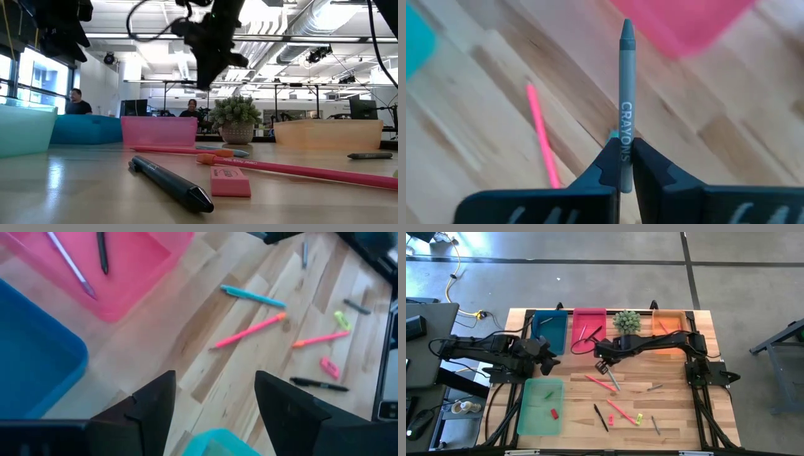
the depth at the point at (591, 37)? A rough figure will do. roughly 9 in
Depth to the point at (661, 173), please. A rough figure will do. roughly 3 in
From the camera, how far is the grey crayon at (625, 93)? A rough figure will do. roughly 4 in
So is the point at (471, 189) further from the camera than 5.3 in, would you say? yes
